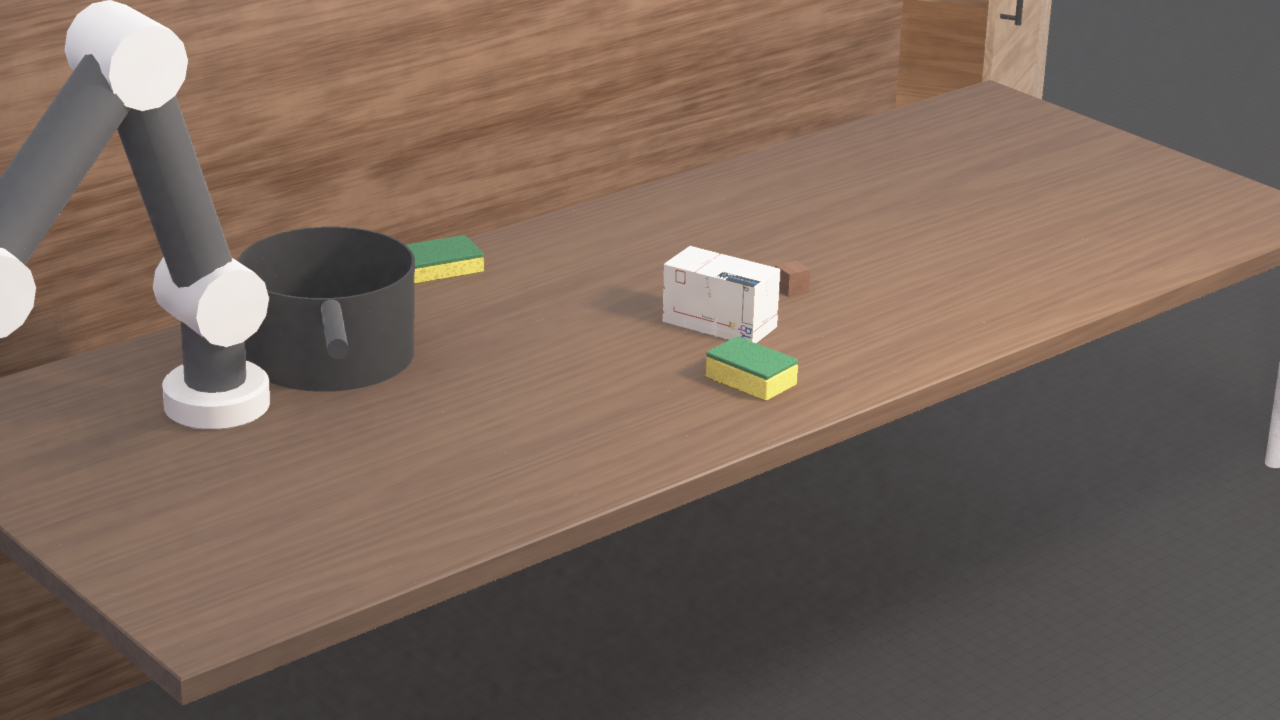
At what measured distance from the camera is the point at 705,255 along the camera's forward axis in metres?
3.040

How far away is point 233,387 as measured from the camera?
9.163 feet

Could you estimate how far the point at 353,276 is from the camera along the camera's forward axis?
301.6 cm

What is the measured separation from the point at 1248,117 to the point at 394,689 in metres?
2.740

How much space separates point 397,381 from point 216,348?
0.750ft

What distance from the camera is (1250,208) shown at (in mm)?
3403

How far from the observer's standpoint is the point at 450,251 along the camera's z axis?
315.6cm

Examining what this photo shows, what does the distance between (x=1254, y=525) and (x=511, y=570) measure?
1.679 metres

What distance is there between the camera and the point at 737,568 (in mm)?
3740

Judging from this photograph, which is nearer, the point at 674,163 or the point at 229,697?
the point at 229,697

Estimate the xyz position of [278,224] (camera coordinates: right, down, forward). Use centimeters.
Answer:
(-46.5, -17.4, 331.2)

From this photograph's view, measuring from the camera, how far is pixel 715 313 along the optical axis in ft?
9.862

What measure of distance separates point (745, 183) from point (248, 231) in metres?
0.663

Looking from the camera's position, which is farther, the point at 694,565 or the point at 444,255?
the point at 694,565

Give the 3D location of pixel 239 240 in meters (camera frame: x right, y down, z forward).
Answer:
(-0.511, -0.152, 3.280)

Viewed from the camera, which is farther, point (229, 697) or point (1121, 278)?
point (229, 697)

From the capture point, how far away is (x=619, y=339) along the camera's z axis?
3.006 meters
